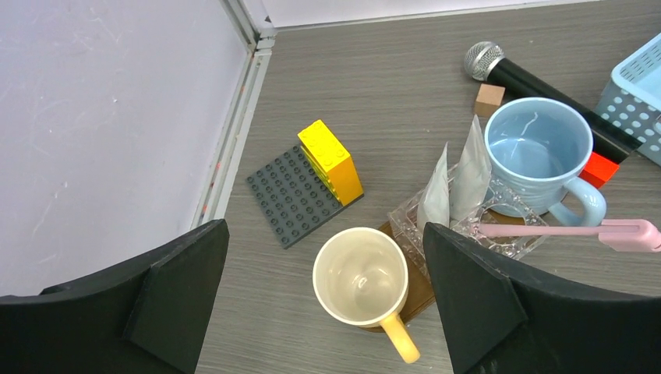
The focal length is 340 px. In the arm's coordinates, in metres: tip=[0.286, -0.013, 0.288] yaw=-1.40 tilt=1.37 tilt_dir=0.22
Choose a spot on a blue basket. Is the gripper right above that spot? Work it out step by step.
Blue basket: at (630, 103)
Going straight down, the gripper lands at: (376, 310)
Offset right in the picture: about 0.284 m
Offset up in the picture: about 0.192 m
Picture right, in the arm's axes = (cos(yaw), sin(yaw)) = (cos(-1.40), sin(-1.40)) = (0.170, -0.985)
Picture up, in the arm's axes = (-sin(yaw), cos(yaw)) = (0.985, 0.170)
Move = offset right * picture right + offset up * picture up = 0.284 * (0.170, -0.985) + 0.192 * (0.985, 0.170) = (0.237, -0.247) m
New position = tip + move = (0.286, -0.013) + (0.237, -0.247) = (0.523, -0.260) m
Distance to move = sqrt(0.237^2 + (-0.247)^2) = 0.342 m
Lined up (within 0.02 m)? 0.342 >= 0.02, so no
